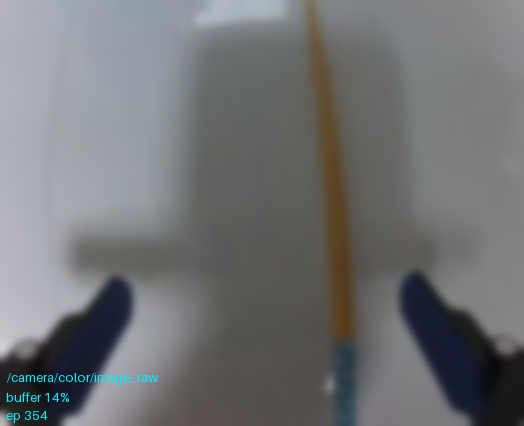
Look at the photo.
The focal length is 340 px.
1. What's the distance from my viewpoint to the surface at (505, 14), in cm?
about 15.0 centimetres
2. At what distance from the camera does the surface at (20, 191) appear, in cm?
about 14.0 centimetres
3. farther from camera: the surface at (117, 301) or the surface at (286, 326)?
the surface at (286, 326)
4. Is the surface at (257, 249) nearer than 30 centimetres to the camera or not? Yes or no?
yes
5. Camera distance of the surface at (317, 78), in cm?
about 14.4 centimetres
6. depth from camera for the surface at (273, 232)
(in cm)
about 13.9 centimetres
